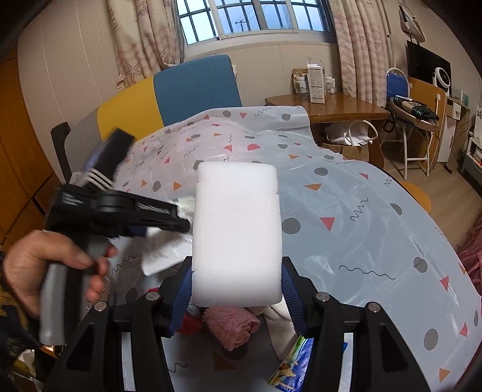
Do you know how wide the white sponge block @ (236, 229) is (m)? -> 0.057
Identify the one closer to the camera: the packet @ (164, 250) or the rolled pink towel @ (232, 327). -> rolled pink towel
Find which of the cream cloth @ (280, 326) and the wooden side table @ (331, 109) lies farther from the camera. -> wooden side table
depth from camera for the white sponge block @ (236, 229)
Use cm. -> 11.5
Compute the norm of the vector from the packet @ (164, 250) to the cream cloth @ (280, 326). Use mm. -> 154
